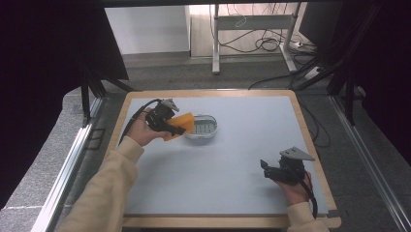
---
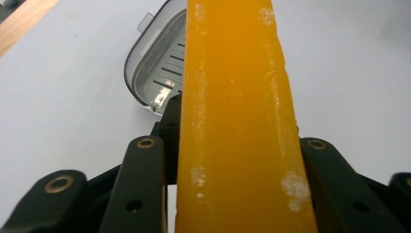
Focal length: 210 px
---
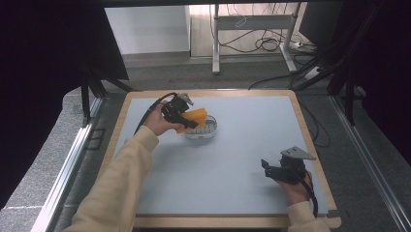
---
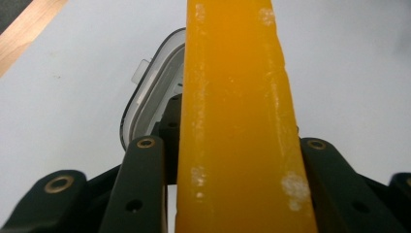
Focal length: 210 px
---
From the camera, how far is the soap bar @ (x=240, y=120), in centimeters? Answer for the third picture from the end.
7.3 cm
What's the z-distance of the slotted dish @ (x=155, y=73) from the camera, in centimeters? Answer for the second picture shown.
21.5 cm
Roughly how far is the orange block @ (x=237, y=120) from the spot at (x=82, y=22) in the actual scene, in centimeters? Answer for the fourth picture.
26.0 cm
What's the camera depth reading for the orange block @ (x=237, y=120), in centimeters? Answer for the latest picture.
7.3 cm
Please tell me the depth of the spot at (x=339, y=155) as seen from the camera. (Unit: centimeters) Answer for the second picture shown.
7.2 cm
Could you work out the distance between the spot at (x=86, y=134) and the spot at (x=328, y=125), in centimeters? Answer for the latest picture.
24.6 cm
